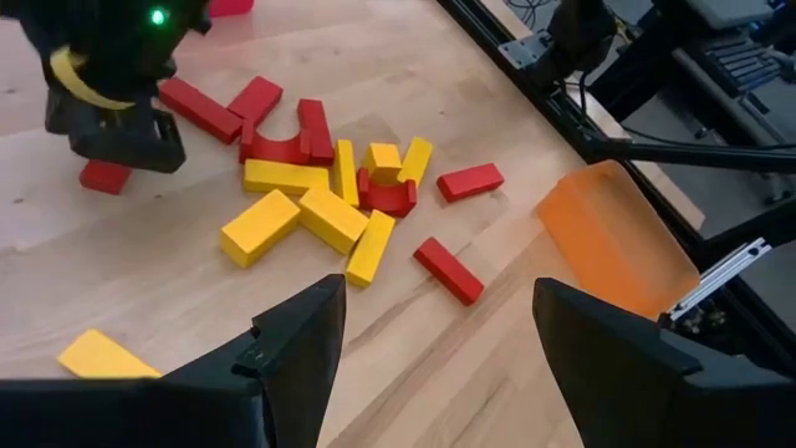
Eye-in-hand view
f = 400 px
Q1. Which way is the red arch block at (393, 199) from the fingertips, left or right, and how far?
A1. 0.019 m left, roughly.

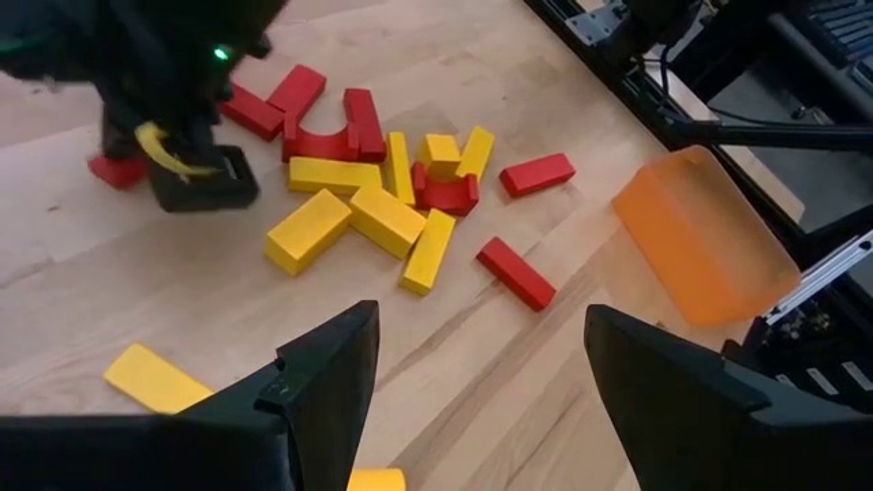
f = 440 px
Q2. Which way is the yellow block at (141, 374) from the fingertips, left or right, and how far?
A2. 0.187 m left, roughly.

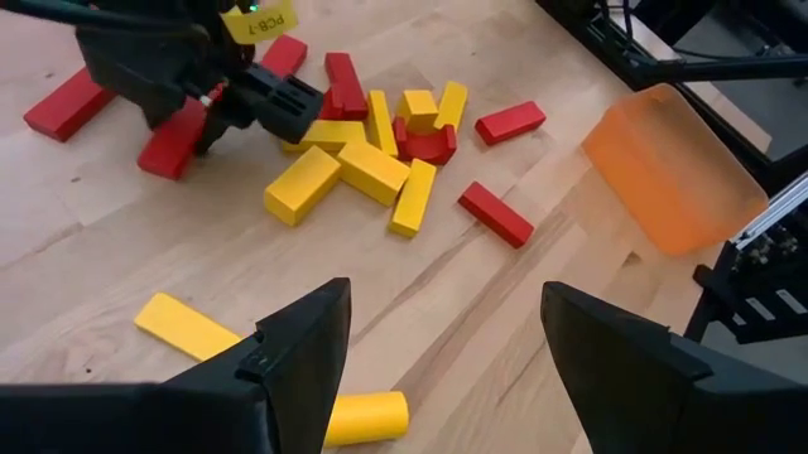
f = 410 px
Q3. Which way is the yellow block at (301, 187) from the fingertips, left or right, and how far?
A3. 0.095 m left, roughly.

